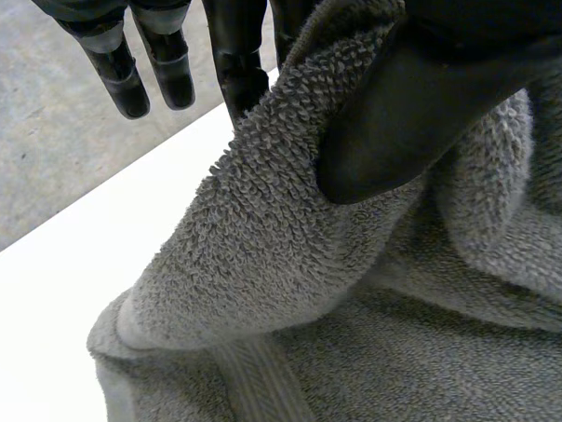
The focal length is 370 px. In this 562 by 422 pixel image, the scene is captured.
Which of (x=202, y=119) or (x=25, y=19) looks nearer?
(x=25, y=19)

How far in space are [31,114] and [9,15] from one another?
133mm

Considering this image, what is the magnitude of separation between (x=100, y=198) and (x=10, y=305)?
0.675 ft

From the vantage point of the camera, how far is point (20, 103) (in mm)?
546

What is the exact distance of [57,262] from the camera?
0.475 meters

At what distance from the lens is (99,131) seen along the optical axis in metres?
0.616

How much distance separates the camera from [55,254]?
0.493m

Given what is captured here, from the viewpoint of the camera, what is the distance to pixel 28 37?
0.533 metres

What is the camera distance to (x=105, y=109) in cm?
61.4

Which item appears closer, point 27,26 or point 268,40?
point 27,26

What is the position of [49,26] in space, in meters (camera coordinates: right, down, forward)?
(-0.342, -0.273, 0.544)

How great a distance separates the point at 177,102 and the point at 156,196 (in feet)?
1.149

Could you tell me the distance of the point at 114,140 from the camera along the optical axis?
633 mm

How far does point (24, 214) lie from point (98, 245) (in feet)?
0.683

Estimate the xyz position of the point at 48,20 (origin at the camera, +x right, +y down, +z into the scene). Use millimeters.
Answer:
(-342, -280, 542)

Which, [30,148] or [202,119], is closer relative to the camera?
[30,148]

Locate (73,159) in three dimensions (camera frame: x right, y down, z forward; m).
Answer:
(-0.342, -0.084, 0.604)

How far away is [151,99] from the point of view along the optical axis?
650 millimetres

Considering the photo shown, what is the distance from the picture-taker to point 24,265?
0.501 m

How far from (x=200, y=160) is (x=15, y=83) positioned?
0.287 meters

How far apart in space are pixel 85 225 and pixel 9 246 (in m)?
0.153
